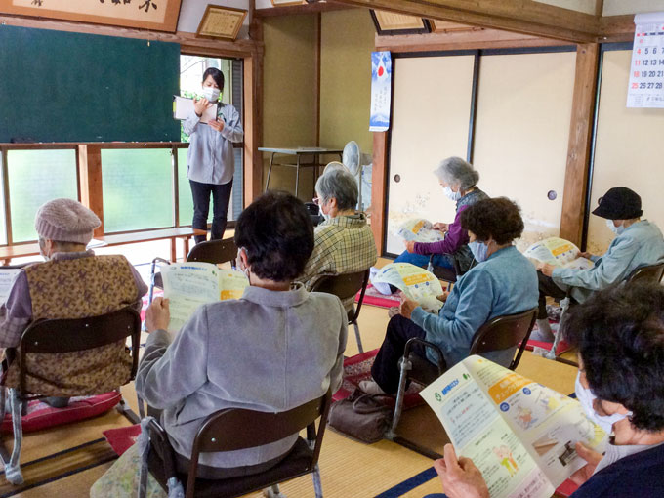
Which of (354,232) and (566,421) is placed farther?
(354,232)

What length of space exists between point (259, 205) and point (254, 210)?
0.06ft

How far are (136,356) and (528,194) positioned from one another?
12.1 feet

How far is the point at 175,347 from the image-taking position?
158 centimetres

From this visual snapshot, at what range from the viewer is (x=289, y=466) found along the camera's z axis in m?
1.83

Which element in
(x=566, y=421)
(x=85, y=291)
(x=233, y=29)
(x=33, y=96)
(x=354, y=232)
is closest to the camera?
(x=566, y=421)

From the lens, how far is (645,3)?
4438 millimetres

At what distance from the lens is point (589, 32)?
452 centimetres

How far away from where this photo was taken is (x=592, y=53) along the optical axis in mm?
4664

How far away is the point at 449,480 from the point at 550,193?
4.13 m

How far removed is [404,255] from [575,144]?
1555mm

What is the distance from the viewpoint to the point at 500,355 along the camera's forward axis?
267 centimetres

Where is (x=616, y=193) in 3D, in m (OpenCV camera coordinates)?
(1.69, -0.33, 3.75)

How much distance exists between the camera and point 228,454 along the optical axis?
1.70m

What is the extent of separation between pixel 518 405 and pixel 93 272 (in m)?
1.63

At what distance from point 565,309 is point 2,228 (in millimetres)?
4819

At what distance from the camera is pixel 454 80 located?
18.4 feet

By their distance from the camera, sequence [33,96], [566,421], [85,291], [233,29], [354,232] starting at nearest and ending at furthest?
1. [566,421]
2. [85,291]
3. [354,232]
4. [33,96]
5. [233,29]

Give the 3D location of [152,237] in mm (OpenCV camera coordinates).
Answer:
(-1510, -95, 5340)

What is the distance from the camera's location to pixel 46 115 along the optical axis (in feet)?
18.2

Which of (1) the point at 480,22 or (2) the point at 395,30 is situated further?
(2) the point at 395,30

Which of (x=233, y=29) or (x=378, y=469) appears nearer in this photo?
(x=378, y=469)

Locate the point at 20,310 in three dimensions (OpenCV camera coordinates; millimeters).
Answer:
(-1120, 220, 2281)
